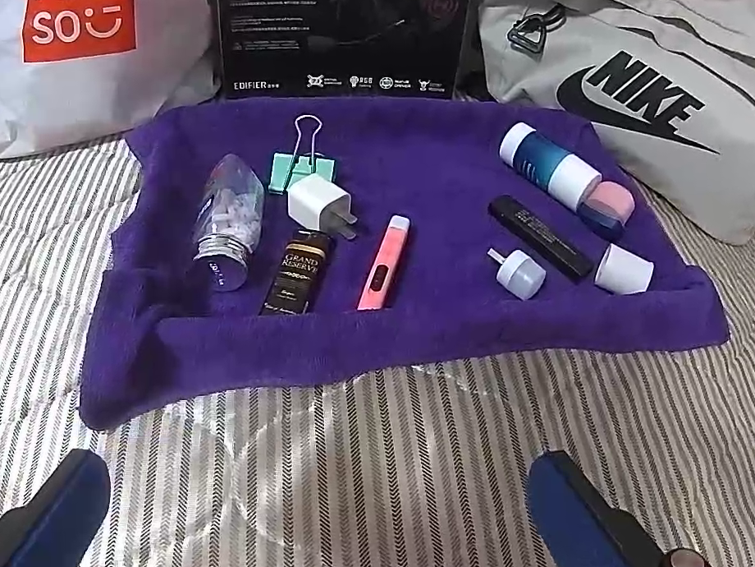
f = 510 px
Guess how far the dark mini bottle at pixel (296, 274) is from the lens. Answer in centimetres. ~27.3 centimetres
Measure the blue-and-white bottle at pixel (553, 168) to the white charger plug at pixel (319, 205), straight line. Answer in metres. ~0.174 metres
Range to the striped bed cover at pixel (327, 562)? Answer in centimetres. ~19.3 centimetres
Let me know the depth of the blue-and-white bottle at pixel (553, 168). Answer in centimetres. ~32.1 centimetres
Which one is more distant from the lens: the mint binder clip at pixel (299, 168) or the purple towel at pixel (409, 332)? the mint binder clip
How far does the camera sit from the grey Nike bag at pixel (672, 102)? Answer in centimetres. ~29.8 centimetres
